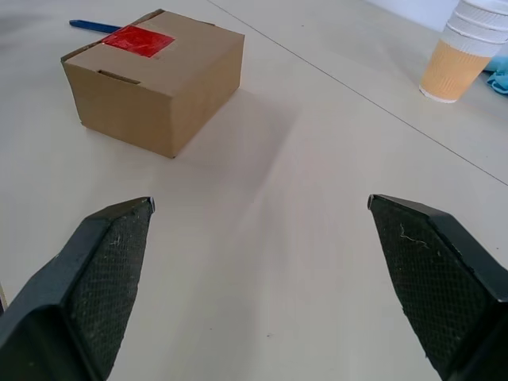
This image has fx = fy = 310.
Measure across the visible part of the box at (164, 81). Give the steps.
True size ≈ 12.6 cm
Edge pixels: (76, 50), (224, 103)
Size in pixels = √((224 - 76)² + (103 - 50)²) = 157 px
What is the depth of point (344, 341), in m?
0.171
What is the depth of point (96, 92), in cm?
22.4
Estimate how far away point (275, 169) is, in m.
0.259
